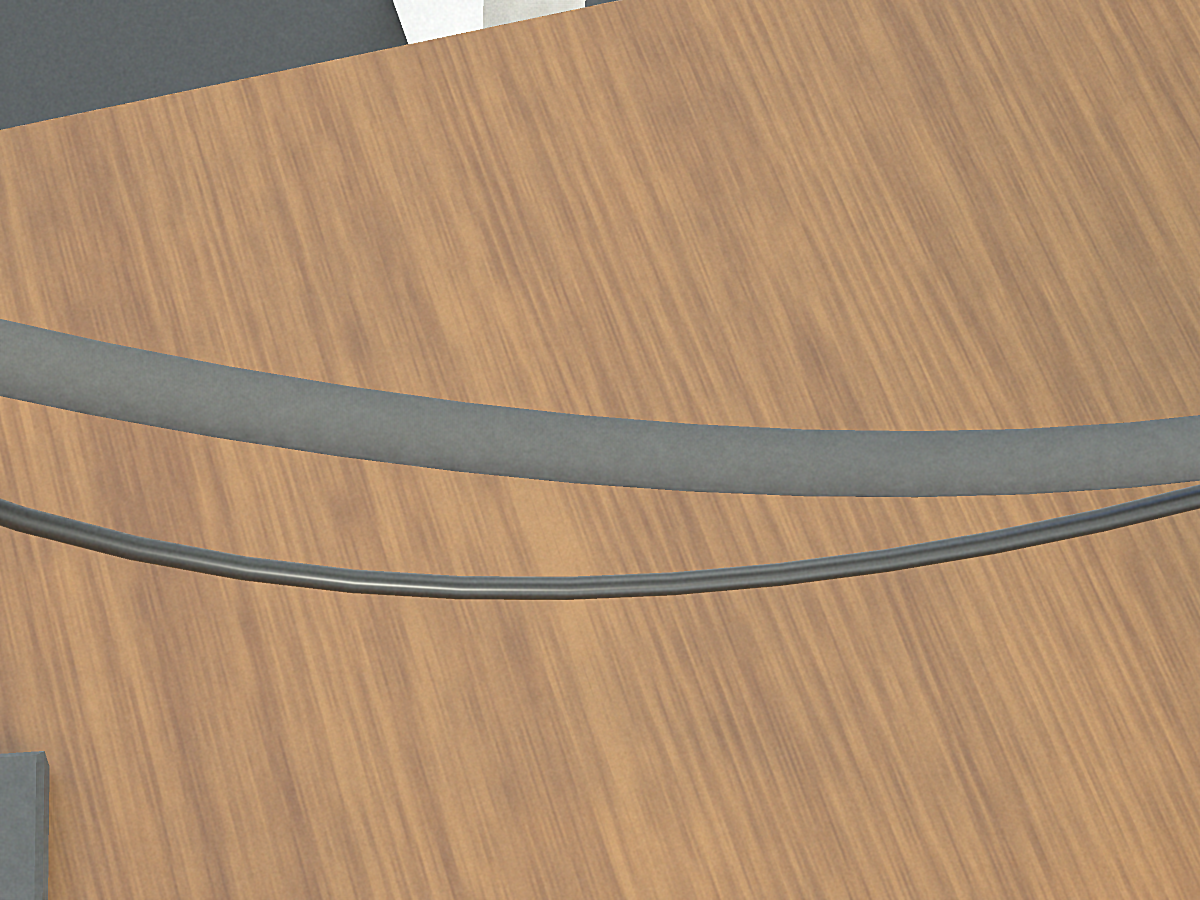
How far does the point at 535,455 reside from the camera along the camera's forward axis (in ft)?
1.618

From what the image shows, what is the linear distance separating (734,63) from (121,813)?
33.5 centimetres

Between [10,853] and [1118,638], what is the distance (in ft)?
1.087

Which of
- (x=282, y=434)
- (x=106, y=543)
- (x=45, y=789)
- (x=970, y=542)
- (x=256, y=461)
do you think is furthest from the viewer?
(x=256, y=461)

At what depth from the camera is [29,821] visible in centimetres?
72.0

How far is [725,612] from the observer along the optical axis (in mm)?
782

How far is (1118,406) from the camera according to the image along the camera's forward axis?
0.828 metres

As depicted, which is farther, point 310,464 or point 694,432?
point 310,464

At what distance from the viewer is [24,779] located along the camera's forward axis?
2.382 ft

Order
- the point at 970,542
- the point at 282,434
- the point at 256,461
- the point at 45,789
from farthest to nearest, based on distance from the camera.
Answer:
1. the point at 256,461
2. the point at 45,789
3. the point at 970,542
4. the point at 282,434

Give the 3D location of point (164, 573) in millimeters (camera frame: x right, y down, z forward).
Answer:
(-131, 37, 779)

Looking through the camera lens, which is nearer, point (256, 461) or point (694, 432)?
point (694, 432)

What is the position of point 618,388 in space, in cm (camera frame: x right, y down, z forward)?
(0.6, -1.9, 82.1)

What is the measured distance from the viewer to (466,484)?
0.800m

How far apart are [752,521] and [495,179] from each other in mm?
151

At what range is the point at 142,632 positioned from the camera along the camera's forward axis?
2.520ft

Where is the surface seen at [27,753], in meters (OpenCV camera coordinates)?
(-0.161, 0.086, 0.731)

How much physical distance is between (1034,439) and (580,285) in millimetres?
338

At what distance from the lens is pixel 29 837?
71.7 centimetres

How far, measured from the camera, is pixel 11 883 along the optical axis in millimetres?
710

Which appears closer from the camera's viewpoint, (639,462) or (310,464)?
(639,462)

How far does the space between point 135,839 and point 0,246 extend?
8.35 inches

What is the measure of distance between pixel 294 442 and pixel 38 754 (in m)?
0.286
